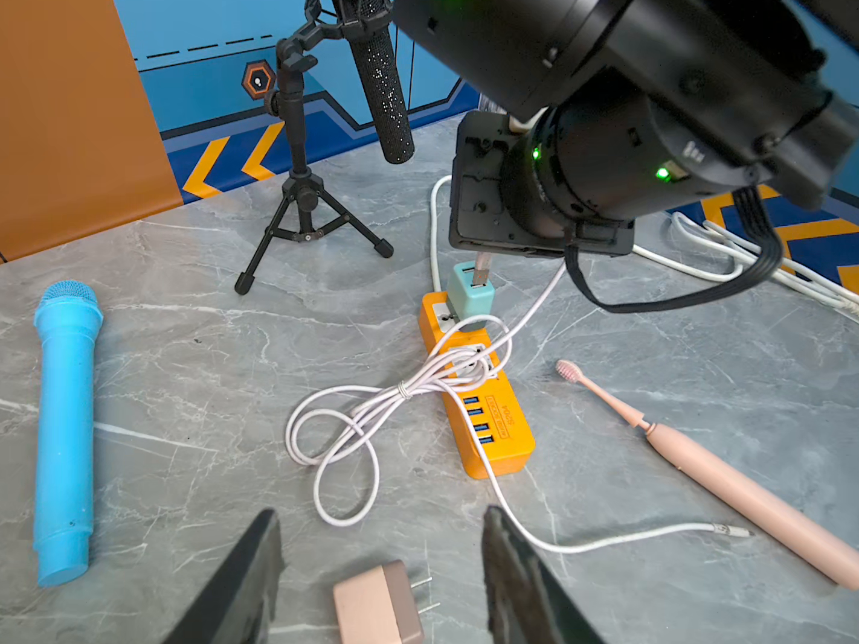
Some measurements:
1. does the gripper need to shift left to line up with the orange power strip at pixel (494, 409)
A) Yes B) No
B)
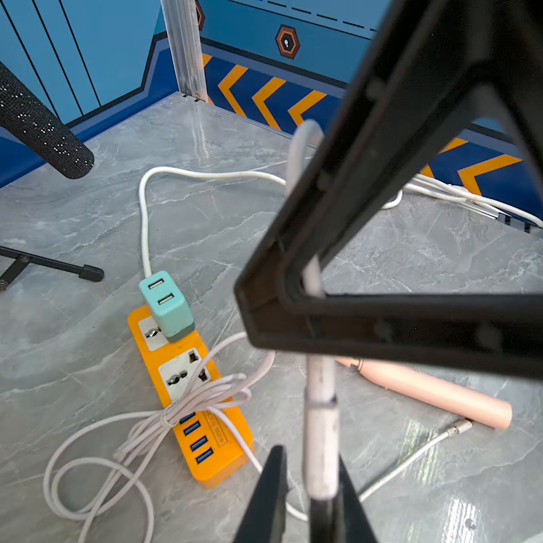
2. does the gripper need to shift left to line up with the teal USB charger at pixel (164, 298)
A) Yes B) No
A)
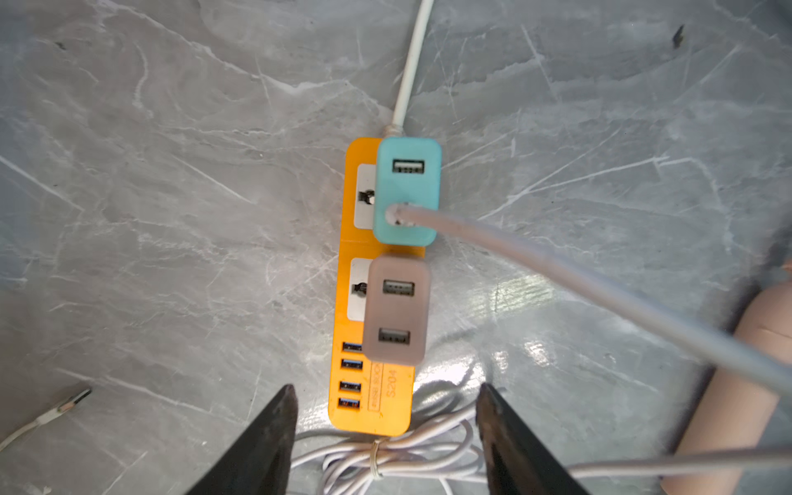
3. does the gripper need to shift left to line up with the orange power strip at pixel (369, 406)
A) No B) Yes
B)
